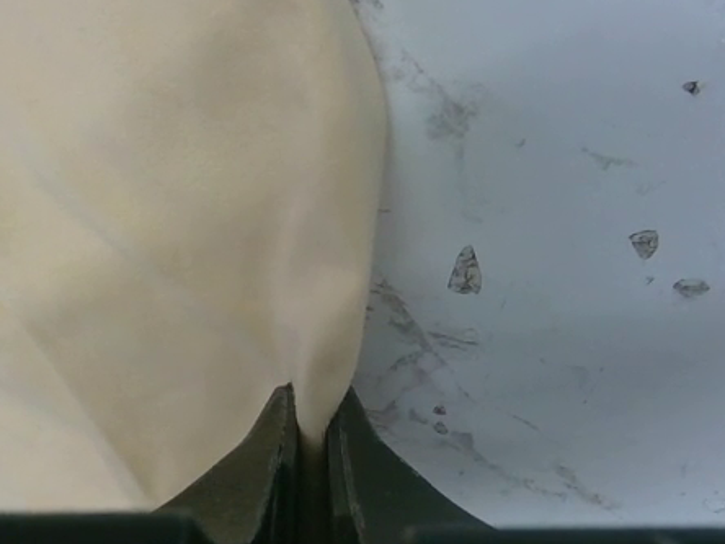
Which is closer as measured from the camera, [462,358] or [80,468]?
[462,358]

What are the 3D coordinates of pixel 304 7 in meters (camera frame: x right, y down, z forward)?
(-0.010, -0.047, 0.115)

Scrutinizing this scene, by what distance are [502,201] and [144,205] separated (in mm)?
80

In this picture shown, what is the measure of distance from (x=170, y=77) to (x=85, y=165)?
35 mm

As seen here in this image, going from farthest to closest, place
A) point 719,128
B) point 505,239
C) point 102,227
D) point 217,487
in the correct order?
1. point 102,227
2. point 505,239
3. point 719,128
4. point 217,487

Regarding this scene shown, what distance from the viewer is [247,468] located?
0.297 ft

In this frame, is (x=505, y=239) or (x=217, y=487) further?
(x=505, y=239)

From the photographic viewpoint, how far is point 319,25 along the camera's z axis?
116 millimetres

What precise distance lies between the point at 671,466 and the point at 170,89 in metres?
0.133

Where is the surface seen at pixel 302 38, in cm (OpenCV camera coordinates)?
(-1.1, -4.2, 11.8)

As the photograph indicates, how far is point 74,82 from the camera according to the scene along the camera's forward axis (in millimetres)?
138

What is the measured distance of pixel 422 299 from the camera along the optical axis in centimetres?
14.1

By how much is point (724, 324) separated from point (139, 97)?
12.3cm

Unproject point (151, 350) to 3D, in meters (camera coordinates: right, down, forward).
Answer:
(-0.058, 0.022, 0.171)

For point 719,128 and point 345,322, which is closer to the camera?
point 719,128

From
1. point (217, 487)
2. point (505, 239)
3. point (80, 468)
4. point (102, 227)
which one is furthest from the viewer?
point (80, 468)

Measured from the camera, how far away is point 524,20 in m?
0.109

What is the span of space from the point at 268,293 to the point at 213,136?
38 millimetres

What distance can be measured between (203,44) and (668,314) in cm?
10.3

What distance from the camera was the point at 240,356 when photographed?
0.162 meters

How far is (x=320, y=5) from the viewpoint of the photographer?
0.377 ft

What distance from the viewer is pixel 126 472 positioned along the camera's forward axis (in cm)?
20.3

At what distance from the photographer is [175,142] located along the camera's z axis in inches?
5.37
